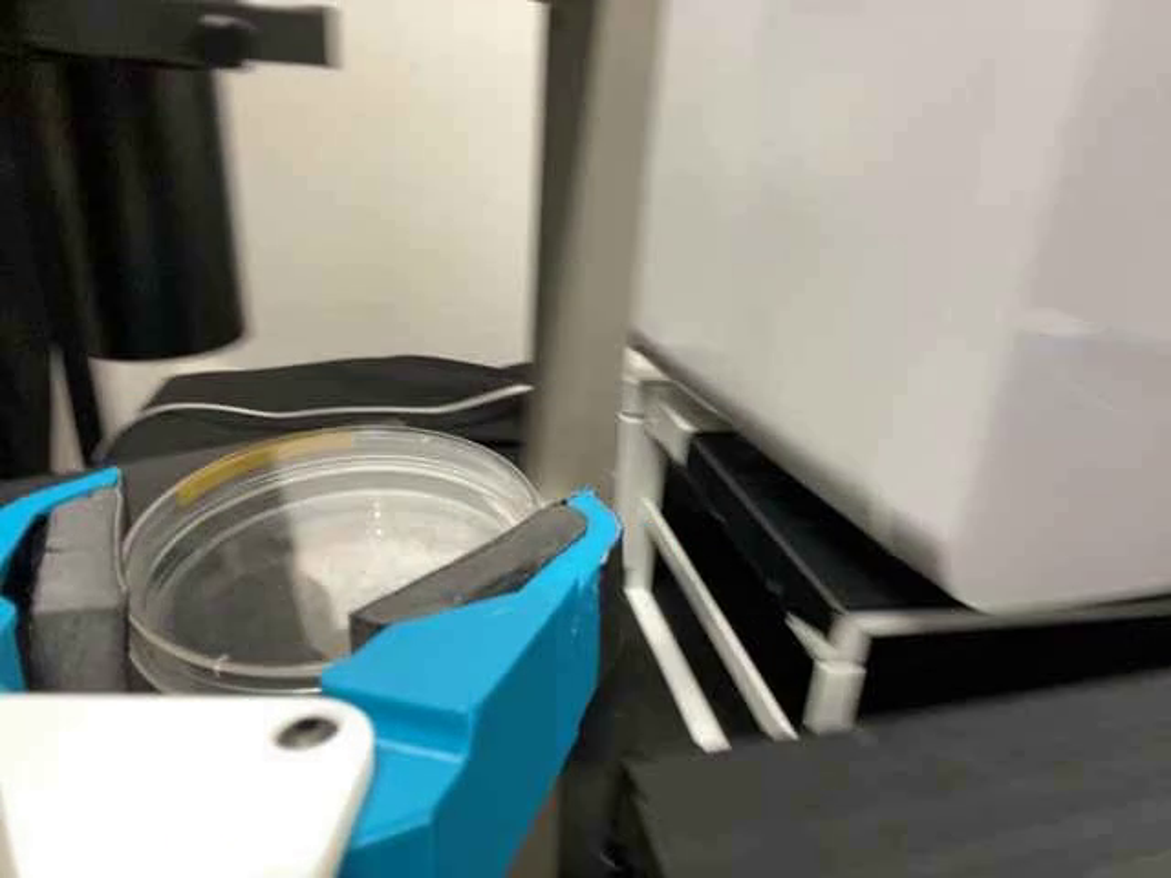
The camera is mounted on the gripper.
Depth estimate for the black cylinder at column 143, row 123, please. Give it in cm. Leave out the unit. 19.2
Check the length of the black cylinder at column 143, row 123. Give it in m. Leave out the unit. 0.070
